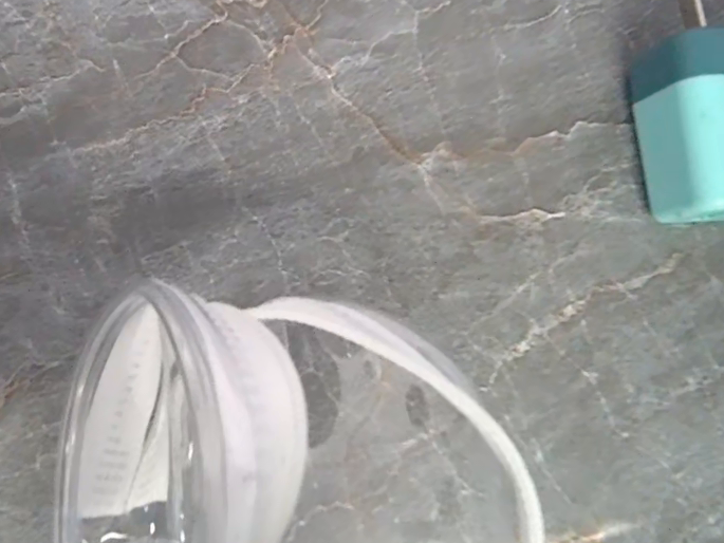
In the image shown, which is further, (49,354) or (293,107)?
(293,107)

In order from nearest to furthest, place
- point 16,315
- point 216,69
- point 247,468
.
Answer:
point 247,468 → point 16,315 → point 216,69

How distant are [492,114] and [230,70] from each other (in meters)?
0.076

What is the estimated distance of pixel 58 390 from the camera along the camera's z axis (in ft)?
0.589

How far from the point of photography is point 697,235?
0.228 metres

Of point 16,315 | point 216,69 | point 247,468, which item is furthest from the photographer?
point 216,69

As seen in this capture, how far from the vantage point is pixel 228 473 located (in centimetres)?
10.3

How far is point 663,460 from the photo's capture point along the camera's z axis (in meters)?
0.219

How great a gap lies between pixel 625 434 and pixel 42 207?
168 mm

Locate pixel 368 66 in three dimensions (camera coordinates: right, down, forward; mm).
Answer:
(0, -56, 210)

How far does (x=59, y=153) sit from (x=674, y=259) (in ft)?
0.574

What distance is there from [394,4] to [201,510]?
159 mm

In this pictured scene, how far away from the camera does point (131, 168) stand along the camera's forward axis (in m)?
0.190

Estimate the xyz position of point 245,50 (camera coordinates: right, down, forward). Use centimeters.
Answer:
(-3.4, -6.0, 20.1)

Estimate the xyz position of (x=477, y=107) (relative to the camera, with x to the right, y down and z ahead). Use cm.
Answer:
(3.1, -4.5, 21.6)

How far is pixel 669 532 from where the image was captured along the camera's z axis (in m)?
0.217

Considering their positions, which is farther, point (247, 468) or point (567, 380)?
point (567, 380)

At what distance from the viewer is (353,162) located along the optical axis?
206 millimetres

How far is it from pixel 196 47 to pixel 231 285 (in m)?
0.066

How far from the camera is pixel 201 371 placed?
11.7cm

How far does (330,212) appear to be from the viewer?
20.3cm

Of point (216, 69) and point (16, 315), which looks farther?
point (216, 69)

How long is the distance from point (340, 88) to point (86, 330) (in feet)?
0.316
